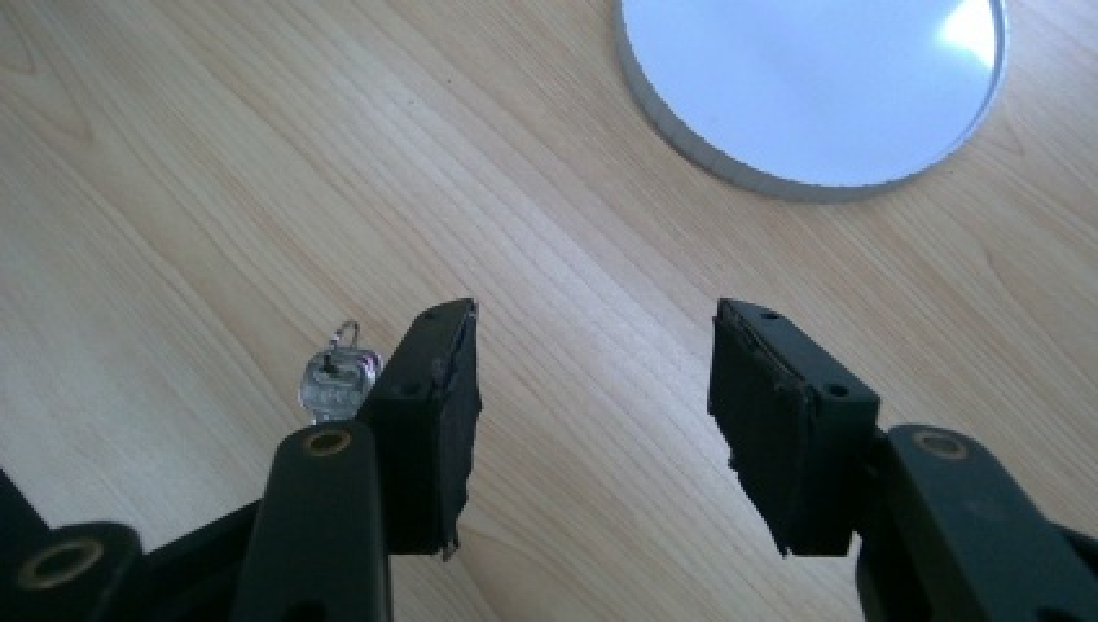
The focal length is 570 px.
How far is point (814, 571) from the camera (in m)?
0.21
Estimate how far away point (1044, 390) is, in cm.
22.5
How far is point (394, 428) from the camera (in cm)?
7.1
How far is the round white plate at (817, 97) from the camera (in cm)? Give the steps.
Real size ≈ 15.0 cm
Edges: (638, 101), (993, 101)
Size in pixels = 993 − 638 = 355 px
Depth = focal length × real size ÷ size in pixels = 570 × 15.0 ÷ 355 = 24.1 cm
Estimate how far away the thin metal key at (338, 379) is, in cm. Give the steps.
Real size ≈ 2.8 cm
Edges: (311, 410), (365, 350)
Size in pixels = √((365 − 311)² + (410 − 350)²) = 81 px
Depth = focal length × real size ÷ size in pixels = 570 × 2.8 ÷ 81 = 19.7 cm
